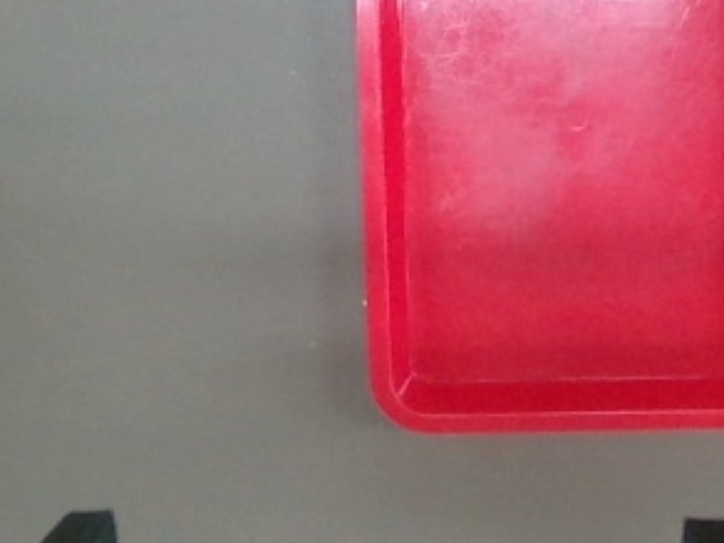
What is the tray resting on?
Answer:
A plain grey surface
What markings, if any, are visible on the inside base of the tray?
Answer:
The base bears fine, pale scratches and scuff marks.
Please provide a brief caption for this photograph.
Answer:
Red tray on a grey surface
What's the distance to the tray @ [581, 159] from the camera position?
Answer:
59.0 cm
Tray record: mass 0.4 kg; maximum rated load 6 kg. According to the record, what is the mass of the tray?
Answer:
0.4 kg
